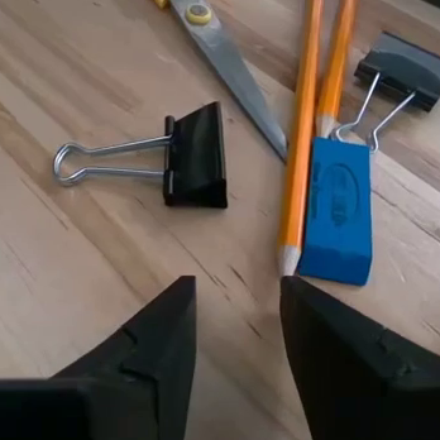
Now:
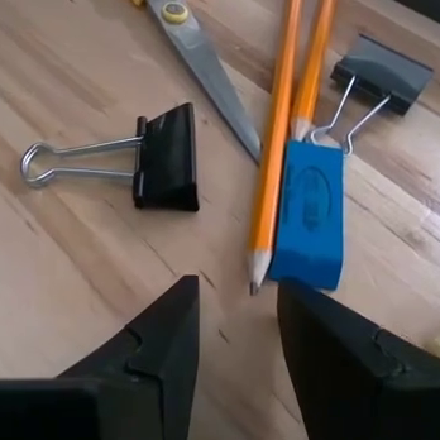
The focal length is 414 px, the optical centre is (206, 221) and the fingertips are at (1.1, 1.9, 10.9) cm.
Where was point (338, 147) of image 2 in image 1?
[363, 144]
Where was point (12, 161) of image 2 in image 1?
[44, 160]
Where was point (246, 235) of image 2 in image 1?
[275, 230]
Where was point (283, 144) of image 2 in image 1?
[309, 142]
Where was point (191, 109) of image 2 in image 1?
[218, 108]
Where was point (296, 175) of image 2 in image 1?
[323, 172]
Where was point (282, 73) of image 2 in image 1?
[306, 72]
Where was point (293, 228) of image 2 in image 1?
[322, 224]
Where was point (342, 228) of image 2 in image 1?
[370, 224]
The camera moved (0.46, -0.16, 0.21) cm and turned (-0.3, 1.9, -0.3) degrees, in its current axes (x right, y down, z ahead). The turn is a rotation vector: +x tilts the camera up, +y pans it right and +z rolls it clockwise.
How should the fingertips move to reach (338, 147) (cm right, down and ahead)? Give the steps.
Match in image 1: (363, 144)
Lens distortion: small, but there's too little parallax to triangulate reliably
Depth ~ 14.5 cm
Right of the camera = (x - centre x) * depth / focal length = (338 - 206) * 14.5 / 414 = 4.6 cm
Down from the camera = (y - centre y) * depth / focal length = (147 - 221) * 14.5 / 414 = -2.6 cm
From the fingertips = (right, down, depth) - fingertips = (4.6, -2.6, 14.5) - (1.1, 1.9, 10.9) = (3.5, -4.5, 3.6) cm
Is that point where the fingertips would close? no
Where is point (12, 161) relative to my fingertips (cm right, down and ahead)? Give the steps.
Match in image 1: (44, 160)
Lens distortion: small, but there's too little parallax to triangulate reliably
Depth ~ 13.1 cm
Right of the camera = (x - centre x) * depth / focal length = (12 - 206) * 13.1 / 414 = -6.1 cm
Down from the camera = (y - centre y) * depth / focal length = (161 - 221) * 13.1 / 414 = -1.9 cm
From the fingertips = (right, down, depth) - fingertips = (-6.1, -1.9, 13.1) - (1.1, 1.9, 10.9) = (-7.2, -3.8, 2.2) cm
Is that point where the fingertips would close? no
